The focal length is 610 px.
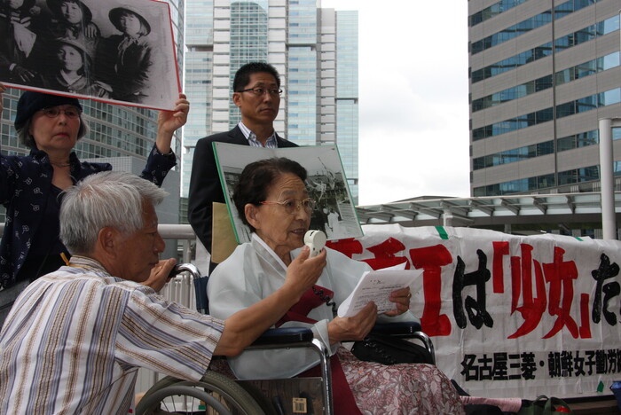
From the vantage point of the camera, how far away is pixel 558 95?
49719 mm

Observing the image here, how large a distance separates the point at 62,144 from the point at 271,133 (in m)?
0.93

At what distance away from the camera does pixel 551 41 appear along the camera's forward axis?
5088 centimetres

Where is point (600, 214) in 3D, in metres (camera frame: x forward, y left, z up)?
(16.50, -7.86, -0.18)

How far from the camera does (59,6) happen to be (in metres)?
2.16

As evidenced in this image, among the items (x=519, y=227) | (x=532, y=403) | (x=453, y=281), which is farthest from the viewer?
(x=519, y=227)

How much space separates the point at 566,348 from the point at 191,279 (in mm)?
2884

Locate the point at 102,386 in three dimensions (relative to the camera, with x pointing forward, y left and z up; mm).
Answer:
(1457, 498, -428)

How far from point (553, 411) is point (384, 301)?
3.89 ft

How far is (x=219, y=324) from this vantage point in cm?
156

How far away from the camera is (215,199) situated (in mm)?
2457

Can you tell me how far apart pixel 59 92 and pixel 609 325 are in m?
4.39

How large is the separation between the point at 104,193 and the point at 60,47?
89 centimetres

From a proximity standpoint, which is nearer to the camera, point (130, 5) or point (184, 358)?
point (184, 358)

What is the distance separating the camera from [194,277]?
210cm

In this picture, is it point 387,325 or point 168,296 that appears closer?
point 387,325

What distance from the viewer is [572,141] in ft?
159

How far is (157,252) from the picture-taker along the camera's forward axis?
1.63 m

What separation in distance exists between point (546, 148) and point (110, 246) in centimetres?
5357

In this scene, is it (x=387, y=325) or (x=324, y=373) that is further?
(x=387, y=325)

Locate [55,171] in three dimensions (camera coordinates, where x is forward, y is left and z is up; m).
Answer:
(2.18, 0.91, 0.13)

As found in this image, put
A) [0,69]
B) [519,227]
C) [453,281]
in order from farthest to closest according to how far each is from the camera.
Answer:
[519,227], [453,281], [0,69]

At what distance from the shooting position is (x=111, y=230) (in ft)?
5.03
